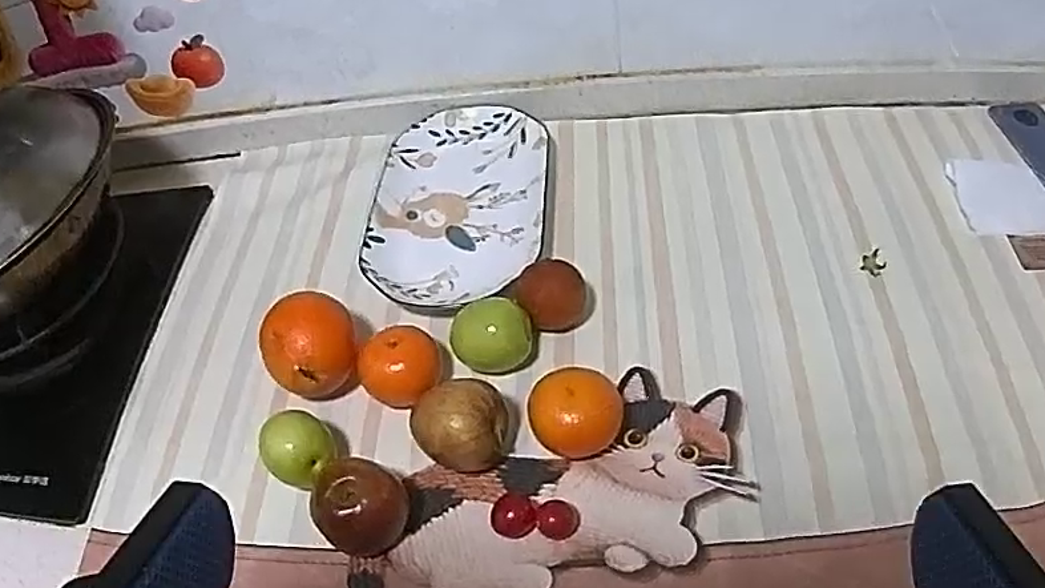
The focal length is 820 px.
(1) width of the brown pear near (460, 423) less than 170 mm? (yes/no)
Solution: Yes.
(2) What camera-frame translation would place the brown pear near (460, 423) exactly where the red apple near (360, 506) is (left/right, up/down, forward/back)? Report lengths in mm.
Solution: left 60, then down 47, then back 40
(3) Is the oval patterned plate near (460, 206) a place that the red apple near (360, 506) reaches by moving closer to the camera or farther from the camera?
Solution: farther
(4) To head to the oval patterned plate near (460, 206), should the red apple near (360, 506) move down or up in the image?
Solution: up
